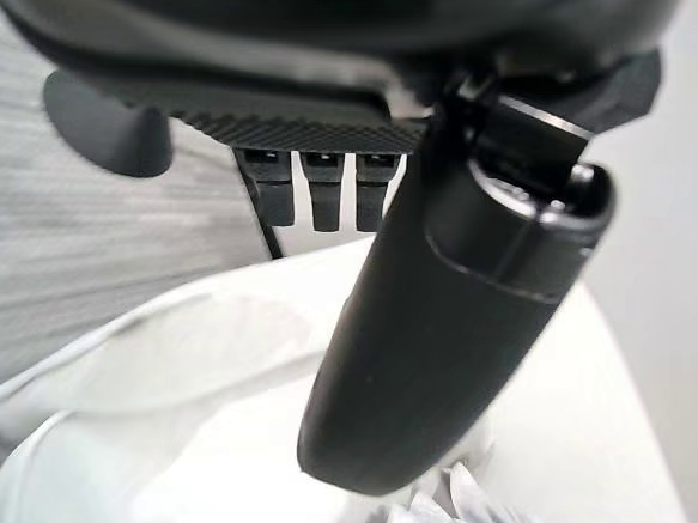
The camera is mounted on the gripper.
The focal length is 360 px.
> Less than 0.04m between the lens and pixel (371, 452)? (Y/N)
N
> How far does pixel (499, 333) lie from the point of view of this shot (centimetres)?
about 6.3cm
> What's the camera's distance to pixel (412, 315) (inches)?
about 2.6in
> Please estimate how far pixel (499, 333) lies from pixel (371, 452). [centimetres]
about 4.7cm
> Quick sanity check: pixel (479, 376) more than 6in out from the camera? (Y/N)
N
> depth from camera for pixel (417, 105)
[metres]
about 0.059m
